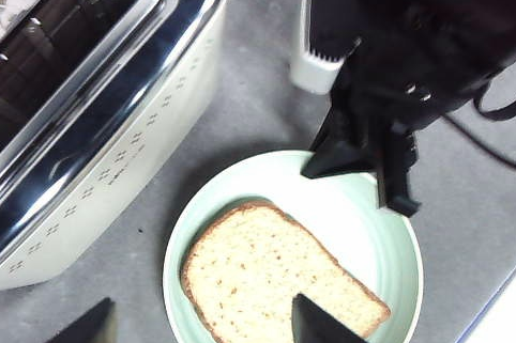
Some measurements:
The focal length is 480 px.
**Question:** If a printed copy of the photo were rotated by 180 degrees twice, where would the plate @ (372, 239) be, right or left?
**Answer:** right

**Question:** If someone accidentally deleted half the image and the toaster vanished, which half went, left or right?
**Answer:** left

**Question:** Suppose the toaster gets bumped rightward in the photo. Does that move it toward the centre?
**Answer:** yes

